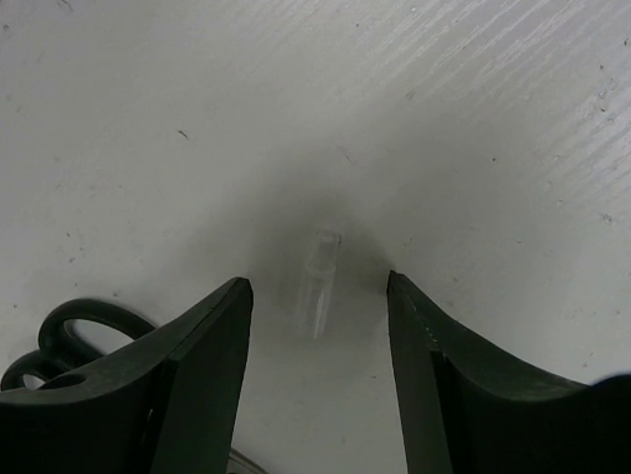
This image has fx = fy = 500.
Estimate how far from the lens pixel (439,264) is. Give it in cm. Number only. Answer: 14.6
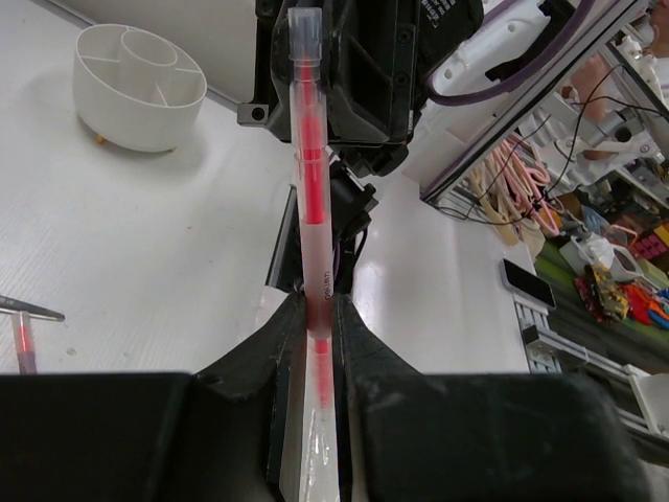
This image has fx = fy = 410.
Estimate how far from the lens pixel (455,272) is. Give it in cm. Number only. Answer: 76.5
